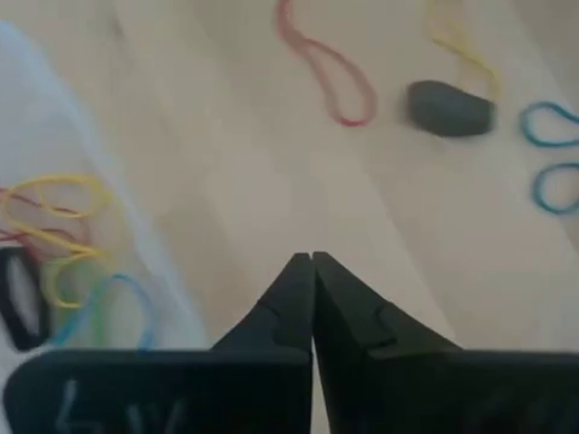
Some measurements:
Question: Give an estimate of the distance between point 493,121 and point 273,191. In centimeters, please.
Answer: 14.7 centimeters

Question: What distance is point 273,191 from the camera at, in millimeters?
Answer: 238 millimeters

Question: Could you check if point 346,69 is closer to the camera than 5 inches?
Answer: nope

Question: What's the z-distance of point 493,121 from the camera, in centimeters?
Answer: 25.4 centimeters

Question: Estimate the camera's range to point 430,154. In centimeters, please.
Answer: 24.8 centimeters

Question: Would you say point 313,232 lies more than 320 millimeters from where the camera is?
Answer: nope

